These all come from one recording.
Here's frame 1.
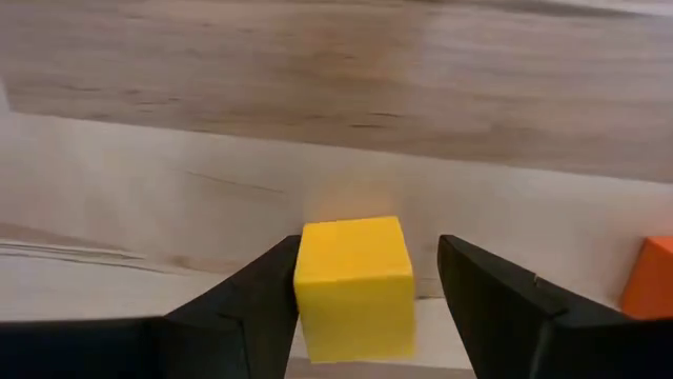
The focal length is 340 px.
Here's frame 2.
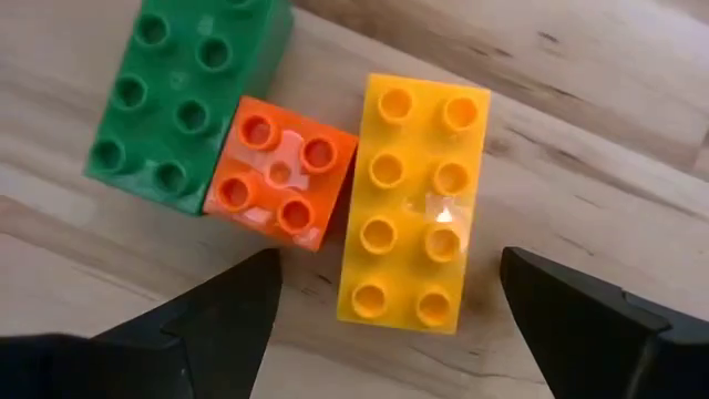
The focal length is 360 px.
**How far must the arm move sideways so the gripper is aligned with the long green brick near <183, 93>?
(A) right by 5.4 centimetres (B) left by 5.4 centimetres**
B

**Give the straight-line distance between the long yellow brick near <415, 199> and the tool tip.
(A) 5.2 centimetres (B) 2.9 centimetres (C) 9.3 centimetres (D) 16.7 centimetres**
B

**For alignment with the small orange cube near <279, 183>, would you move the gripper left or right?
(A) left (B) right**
A

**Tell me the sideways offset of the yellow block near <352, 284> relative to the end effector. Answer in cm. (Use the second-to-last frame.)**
left by 0.8 centimetres

